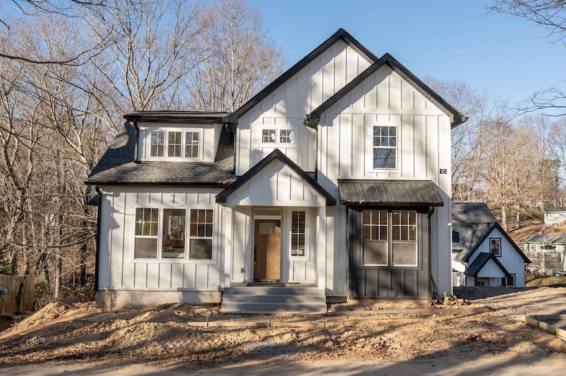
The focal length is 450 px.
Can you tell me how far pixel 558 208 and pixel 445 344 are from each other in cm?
6852

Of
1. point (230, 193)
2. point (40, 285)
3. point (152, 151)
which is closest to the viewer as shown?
point (230, 193)

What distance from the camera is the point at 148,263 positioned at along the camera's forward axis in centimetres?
1339

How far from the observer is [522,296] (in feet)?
48.9

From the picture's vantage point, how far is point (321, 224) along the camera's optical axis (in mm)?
12682

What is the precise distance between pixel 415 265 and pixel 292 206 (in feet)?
12.8

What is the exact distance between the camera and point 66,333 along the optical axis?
9.85 m

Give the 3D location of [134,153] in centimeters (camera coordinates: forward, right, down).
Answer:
(1498, -492, -113)

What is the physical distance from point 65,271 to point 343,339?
1937 cm

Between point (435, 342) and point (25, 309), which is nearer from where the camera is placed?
point (435, 342)

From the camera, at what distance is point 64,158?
77.5 feet

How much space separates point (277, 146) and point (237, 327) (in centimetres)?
598

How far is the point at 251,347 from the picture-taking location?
8779mm

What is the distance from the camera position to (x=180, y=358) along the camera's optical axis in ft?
27.3

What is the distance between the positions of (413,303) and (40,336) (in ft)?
30.7

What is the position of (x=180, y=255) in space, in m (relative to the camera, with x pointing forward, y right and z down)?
(13.49, -3.09, 2.03)

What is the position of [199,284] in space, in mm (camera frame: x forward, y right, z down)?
(13354, -2479, 2893)

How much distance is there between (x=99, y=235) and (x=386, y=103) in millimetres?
9480

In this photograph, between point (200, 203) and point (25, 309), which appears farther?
point (25, 309)

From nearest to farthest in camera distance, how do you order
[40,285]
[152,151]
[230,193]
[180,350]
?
[180,350] → [230,193] → [152,151] → [40,285]

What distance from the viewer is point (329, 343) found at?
9.12 meters

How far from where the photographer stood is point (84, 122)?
82.6 feet

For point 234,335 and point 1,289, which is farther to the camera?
point 1,289
